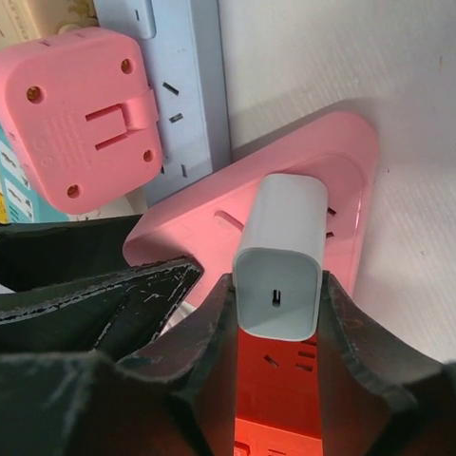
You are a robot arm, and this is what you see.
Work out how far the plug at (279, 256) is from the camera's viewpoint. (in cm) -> ~12.8 cm
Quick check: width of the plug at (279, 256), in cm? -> ~2.6 cm
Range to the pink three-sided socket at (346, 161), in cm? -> ~15.6 cm
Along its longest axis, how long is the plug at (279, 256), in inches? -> ~2.4 in
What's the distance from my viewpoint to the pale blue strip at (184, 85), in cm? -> ~17.7 cm
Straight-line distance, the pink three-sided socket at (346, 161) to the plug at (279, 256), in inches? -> ~2.0 in
